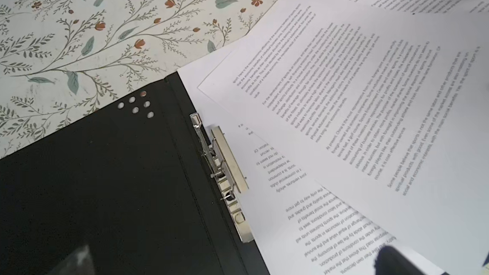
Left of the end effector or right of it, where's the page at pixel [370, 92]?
Right
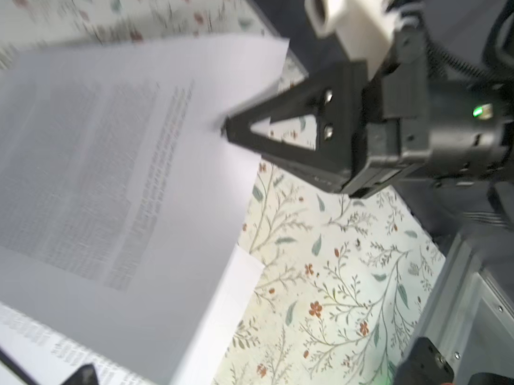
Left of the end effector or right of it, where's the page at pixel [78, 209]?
Left
